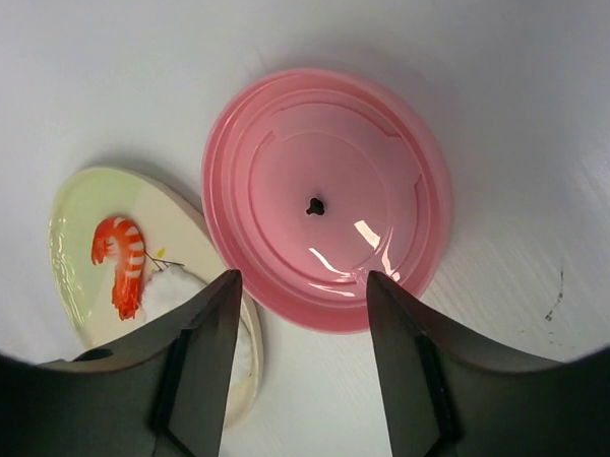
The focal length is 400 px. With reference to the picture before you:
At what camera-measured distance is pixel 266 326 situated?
240 millimetres

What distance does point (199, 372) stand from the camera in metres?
0.094

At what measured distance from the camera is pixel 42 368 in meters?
0.043

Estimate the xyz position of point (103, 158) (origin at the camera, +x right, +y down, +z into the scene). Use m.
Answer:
(-0.137, -0.047, 0.270)

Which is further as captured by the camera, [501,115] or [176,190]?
[176,190]

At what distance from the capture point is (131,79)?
0.234 metres

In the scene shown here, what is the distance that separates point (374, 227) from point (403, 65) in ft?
0.228

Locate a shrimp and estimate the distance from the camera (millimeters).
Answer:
[122, 260], 262 millimeters

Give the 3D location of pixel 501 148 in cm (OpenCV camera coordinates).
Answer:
(7.4, -3.0, 14.9)

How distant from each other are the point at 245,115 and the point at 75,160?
168mm

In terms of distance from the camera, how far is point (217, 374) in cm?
11.2

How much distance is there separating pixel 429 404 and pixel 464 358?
0.015 metres

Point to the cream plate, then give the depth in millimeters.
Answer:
[71, 245], 312 millimeters

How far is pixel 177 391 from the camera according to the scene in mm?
79

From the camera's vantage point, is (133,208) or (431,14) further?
(133,208)

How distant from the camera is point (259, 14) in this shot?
181 millimetres

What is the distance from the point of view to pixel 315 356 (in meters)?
0.229

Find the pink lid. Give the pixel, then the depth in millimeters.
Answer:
(324, 194), 190 millimeters

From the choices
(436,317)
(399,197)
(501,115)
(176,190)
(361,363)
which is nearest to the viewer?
(436,317)
